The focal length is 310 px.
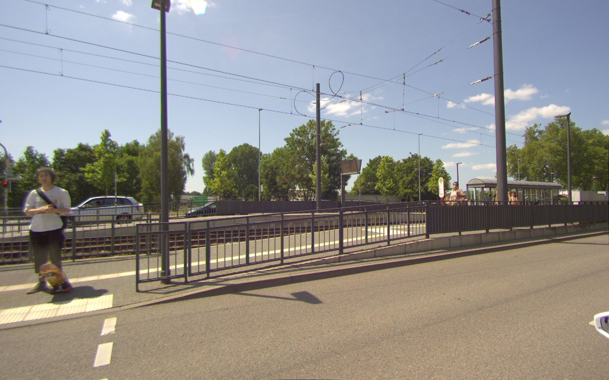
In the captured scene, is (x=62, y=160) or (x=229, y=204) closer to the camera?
(x=229, y=204)

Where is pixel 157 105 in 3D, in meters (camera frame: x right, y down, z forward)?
(-2.42, -1.36, 5.08)

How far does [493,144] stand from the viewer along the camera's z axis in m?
11.1

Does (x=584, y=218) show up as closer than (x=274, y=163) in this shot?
Yes

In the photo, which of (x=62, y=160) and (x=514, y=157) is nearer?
(x=62, y=160)

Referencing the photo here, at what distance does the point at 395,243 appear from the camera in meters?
7.42

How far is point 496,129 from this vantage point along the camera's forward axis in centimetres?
1103

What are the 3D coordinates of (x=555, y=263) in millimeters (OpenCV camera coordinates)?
(5404, 1500, 6788)

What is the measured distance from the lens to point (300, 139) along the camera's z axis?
59.5 m

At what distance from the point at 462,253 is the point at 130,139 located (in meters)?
77.5

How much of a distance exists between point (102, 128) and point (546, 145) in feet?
250

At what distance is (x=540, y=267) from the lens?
6.42 meters

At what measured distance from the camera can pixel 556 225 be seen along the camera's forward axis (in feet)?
39.7

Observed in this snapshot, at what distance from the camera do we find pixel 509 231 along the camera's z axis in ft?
33.4

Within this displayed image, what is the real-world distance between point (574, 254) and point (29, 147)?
6648 centimetres

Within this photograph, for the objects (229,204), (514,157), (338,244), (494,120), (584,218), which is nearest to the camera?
(338,244)

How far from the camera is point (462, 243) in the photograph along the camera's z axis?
28.3 ft

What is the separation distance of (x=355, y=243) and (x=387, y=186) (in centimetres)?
4338

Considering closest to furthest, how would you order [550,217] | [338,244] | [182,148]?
1. [338,244]
2. [550,217]
3. [182,148]

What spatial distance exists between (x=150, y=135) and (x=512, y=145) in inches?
3076

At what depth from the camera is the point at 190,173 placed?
5916 cm

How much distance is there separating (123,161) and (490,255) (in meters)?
61.6

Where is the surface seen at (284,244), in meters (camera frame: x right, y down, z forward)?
(-0.53, 1.22, 7.61)
